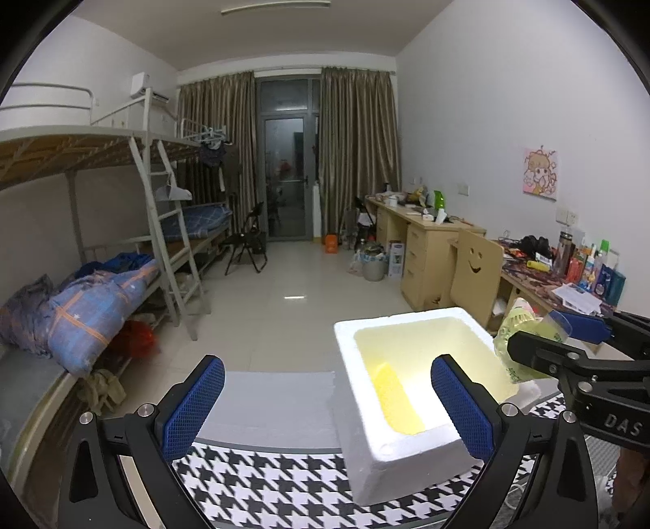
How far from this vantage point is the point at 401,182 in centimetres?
334.1

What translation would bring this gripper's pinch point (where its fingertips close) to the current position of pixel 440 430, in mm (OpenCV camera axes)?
(84, 73, 17)

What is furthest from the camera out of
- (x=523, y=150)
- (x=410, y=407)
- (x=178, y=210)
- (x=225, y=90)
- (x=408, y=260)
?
(x=225, y=90)

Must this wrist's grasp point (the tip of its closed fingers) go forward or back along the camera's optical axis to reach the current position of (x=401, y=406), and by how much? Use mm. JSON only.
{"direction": "forward", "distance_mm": 137}

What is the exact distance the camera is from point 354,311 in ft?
6.667

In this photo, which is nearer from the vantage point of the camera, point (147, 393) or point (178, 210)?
point (147, 393)

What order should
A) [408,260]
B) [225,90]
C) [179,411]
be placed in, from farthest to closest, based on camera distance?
[225,90], [408,260], [179,411]

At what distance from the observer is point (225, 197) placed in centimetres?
312.1

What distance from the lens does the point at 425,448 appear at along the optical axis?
0.136 meters

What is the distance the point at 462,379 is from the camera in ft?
0.279

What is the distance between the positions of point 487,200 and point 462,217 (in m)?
0.398

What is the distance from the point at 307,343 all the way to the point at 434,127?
2.535m

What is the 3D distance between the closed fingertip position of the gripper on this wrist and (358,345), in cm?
15.2

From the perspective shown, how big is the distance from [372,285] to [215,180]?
2650mm

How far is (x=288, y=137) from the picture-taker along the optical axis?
3.225 metres

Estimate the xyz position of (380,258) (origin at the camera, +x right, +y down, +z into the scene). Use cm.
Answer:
(52.1, -24.2, 242.0)

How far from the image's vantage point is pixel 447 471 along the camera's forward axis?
187 mm

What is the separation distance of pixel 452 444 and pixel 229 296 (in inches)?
91.46

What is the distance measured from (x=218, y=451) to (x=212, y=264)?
10.129 feet

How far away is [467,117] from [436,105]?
64.8cm

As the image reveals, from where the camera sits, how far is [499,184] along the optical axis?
141.7 cm

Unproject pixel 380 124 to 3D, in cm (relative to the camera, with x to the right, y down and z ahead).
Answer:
(78.3, -230.4, 305.8)

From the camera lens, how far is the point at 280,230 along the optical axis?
12.478 feet

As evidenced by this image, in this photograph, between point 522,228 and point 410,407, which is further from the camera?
point 522,228

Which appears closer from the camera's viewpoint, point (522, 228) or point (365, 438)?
point (365, 438)

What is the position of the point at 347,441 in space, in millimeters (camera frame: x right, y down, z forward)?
(22, 170, 231)

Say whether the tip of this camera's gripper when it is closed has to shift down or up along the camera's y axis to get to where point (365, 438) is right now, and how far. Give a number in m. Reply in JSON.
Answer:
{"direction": "down", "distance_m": 0.075}
